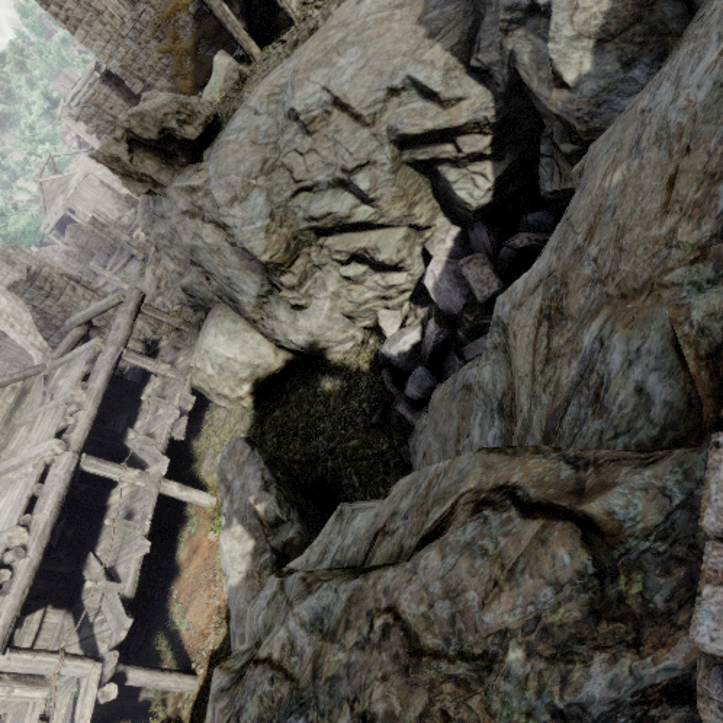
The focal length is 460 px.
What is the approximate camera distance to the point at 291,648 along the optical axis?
8.41 ft

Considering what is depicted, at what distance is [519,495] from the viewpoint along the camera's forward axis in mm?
2169

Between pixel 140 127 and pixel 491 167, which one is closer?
pixel 491 167

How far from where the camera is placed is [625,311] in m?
3.03

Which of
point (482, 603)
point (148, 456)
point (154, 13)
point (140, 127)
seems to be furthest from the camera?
point (154, 13)

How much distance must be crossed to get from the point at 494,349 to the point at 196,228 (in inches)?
446

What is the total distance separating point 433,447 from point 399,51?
774 cm

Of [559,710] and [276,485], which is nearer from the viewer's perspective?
[559,710]

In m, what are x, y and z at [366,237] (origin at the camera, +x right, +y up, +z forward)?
(0.14, 2.93, 10.99)

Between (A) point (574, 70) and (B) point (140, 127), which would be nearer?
(A) point (574, 70)

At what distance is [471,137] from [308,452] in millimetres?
8441

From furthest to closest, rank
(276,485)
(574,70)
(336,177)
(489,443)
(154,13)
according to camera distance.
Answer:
(154,13)
(336,177)
(276,485)
(574,70)
(489,443)

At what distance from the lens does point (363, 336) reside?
42.8ft

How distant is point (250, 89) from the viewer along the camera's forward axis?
41.3ft

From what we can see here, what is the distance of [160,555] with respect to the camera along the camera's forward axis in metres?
14.8

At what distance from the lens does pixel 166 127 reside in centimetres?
1237

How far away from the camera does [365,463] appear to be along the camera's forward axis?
10.8 meters

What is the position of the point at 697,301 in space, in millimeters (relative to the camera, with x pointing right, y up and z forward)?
(1509, 270, 2029)

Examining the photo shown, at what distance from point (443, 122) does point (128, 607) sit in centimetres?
1285

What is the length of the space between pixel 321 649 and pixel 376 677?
0.46 m

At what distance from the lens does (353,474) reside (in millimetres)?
10943

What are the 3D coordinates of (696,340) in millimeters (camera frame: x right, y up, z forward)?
(1468, 92, 1981)

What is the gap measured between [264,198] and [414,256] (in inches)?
153
